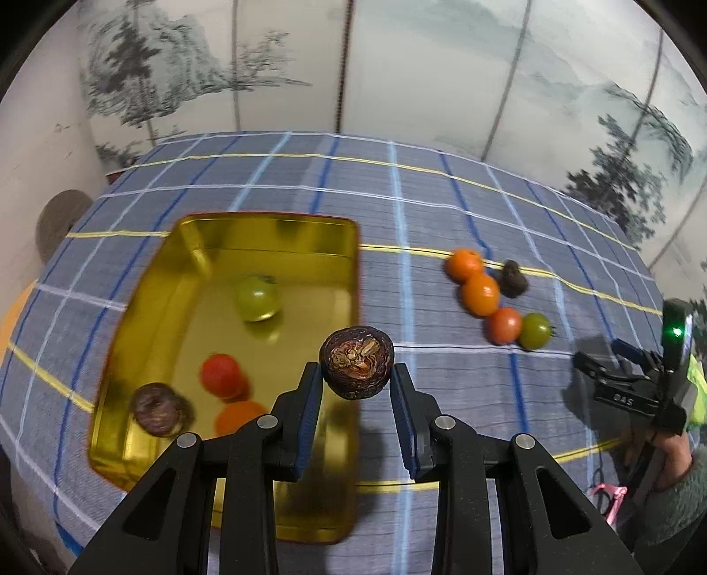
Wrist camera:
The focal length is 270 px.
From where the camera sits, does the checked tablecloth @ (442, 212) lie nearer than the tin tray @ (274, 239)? Nope
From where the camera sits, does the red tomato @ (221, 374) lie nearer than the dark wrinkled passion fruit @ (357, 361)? Nope
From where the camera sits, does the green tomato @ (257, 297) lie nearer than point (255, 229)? Yep
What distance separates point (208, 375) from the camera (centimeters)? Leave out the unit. 15.6
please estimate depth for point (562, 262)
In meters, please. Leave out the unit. 0.315
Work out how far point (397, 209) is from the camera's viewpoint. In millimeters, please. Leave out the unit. 327
